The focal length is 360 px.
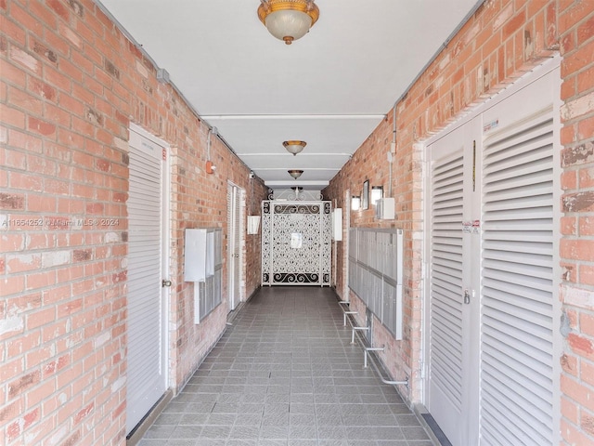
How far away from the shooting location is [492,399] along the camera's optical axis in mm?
1824

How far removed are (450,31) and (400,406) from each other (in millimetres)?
2732

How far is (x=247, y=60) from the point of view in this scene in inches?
95.5

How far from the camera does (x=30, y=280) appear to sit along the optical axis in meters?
1.36

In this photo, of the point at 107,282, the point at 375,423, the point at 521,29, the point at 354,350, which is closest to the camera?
the point at 521,29

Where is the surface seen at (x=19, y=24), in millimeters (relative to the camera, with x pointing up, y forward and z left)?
(723, 1312, 1014)

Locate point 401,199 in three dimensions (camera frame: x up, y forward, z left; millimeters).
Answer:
(209, 3174, -922)

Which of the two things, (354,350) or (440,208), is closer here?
(440,208)

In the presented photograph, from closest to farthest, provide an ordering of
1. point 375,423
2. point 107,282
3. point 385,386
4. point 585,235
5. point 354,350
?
point 585,235, point 107,282, point 375,423, point 385,386, point 354,350

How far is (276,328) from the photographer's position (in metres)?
5.14

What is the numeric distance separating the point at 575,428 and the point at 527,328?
1.37 ft

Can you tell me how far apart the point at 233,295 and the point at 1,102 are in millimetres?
5069

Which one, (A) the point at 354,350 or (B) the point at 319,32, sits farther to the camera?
(A) the point at 354,350

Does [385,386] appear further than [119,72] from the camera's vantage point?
Yes

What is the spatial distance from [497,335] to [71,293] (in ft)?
6.65

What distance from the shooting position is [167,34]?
2.11 metres

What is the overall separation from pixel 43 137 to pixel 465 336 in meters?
2.35

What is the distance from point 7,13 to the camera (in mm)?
1260

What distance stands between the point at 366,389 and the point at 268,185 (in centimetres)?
698

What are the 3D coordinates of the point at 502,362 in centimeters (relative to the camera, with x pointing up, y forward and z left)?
(-68, 174, -100)

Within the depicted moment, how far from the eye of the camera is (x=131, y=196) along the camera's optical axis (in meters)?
2.40

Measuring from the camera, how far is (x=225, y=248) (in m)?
5.03

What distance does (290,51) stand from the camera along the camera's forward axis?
229 centimetres
